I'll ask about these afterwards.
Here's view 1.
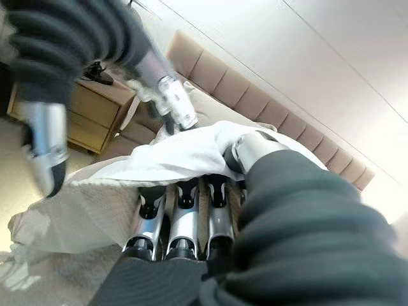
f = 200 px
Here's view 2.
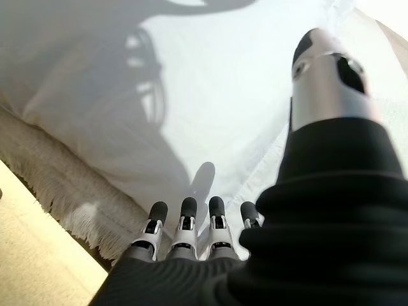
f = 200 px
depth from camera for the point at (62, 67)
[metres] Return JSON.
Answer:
{"value_m": 0.19}
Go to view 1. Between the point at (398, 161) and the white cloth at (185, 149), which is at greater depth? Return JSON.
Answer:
{"value": "point at (398, 161)"}
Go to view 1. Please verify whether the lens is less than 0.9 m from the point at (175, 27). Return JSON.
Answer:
{"value": false}
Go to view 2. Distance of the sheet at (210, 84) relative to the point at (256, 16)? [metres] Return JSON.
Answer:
{"value_m": 0.09}
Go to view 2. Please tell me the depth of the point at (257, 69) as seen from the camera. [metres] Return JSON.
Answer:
{"value_m": 0.22}
